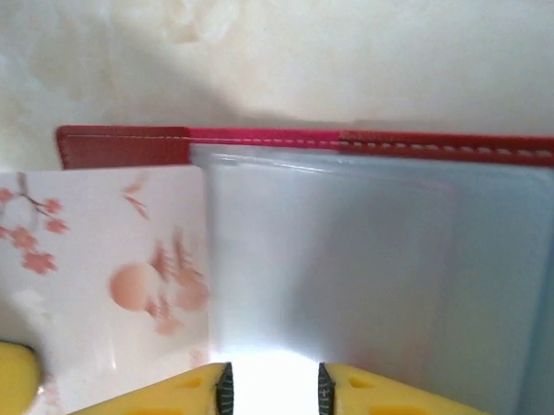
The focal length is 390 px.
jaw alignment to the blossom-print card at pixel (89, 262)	4.5 cm left, then 2.7 cm up
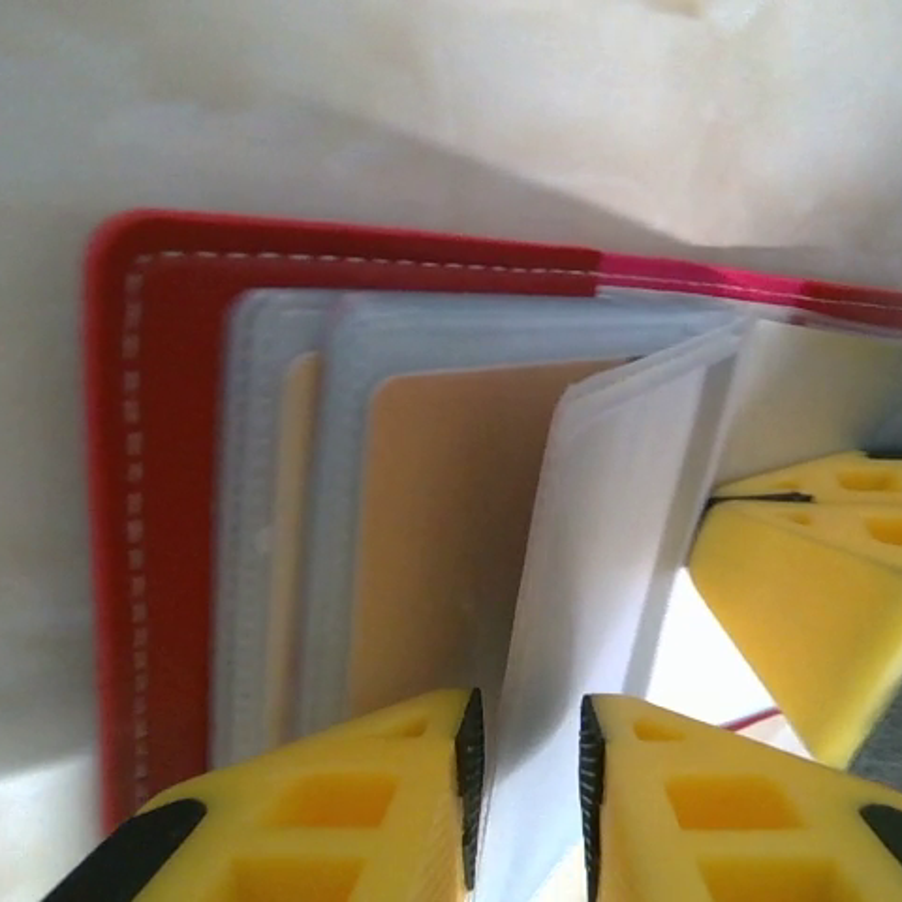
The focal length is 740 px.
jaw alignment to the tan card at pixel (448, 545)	1.0 cm left, then 2.4 cm up
